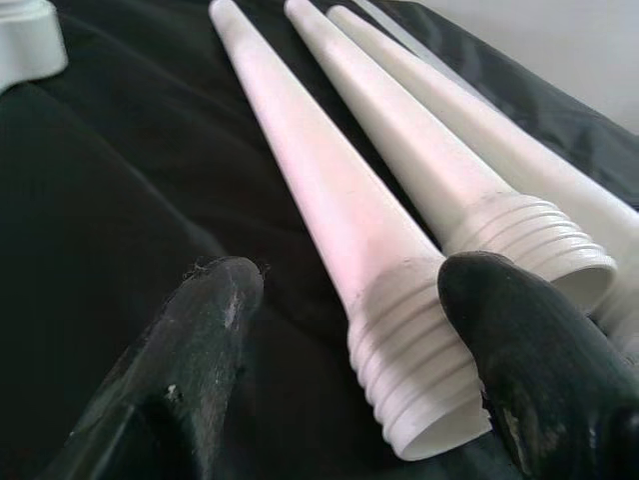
### Which has the lower depth value, pixel (518, 368) or pixel (484, 171)?
pixel (518, 368)

### So is pixel (531, 450) further from the camera than 30 millimeters, would you say?
yes

### the camera and pixel (538, 167) less than 70 millimeters apart?
no

### Which one is deeper in the image, pixel (398, 384) or pixel (521, 400)?
pixel (398, 384)

